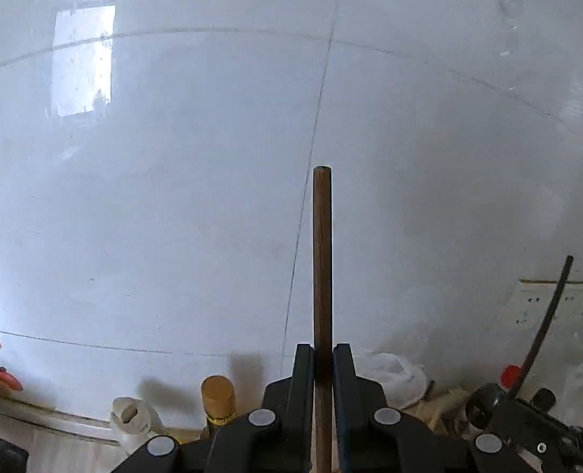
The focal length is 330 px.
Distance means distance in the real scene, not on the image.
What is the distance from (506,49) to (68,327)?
0.465m

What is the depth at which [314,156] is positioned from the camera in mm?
218

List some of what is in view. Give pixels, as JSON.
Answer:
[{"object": "brown chopstick", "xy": [322, 279]}]

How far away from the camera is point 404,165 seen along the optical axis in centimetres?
22.5

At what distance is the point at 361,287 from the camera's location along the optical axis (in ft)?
0.919

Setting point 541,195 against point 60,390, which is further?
point 60,390

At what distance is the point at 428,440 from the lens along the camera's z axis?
0.057m

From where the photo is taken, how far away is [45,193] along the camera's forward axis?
0.205 m

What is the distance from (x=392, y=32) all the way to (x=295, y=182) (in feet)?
0.404

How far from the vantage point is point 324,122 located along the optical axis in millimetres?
206

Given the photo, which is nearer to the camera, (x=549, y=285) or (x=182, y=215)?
(x=182, y=215)

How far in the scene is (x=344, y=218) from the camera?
244mm

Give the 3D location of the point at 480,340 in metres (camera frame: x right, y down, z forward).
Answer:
(0.232, 0.125, 0.342)

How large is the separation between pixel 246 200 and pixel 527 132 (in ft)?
0.769

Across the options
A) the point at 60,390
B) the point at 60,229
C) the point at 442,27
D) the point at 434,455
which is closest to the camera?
the point at 434,455

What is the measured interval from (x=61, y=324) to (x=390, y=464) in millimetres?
343

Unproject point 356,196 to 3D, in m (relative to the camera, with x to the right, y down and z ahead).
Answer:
(0.047, -0.030, 0.236)

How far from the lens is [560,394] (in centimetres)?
27.7
